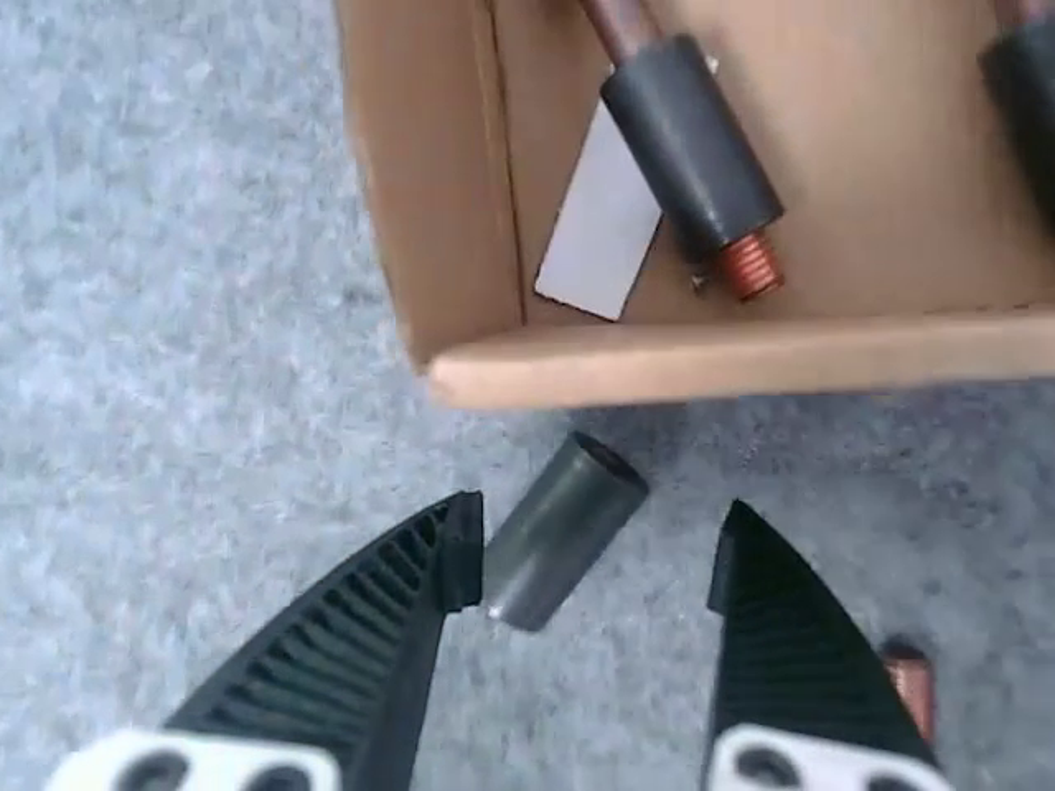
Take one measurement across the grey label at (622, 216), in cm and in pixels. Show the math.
Physical span ≈ 1.8 cm
Endpoints: (566, 197), (656, 228)
Span in pixels = sqrt((656 - 566)^2 + (228 - 197)^2) = 95 px
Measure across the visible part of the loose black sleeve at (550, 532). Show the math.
Physical span ≈ 1.7 cm
Endpoints: (516, 507), (593, 564)
Span in pixels = sqrt((593 - 516)^2 + (564 - 507)^2) = 96 px
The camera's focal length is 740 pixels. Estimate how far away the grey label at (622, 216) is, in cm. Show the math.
Depth = focal length * physical span / span in pixels = 740 * 1.8 / 95 = 14.0 cm
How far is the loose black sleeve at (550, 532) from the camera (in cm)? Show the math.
Depth = focal length * physical span / span in pixels = 740 * 1.7 / 96 = 13.1 cm
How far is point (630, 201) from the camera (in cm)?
13.9
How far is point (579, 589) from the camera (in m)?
0.148
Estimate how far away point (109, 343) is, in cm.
15.8
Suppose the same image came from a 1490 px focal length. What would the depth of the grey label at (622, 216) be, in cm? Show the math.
Depth = focal length * physical span / span in pixels = 1490 * 1.8 / 95 = 28.2 cm
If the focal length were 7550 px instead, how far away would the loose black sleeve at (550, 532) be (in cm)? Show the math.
Depth = focal length * physical span / span in pixels = 7550 * 1.7 / 96 = 133.7 cm
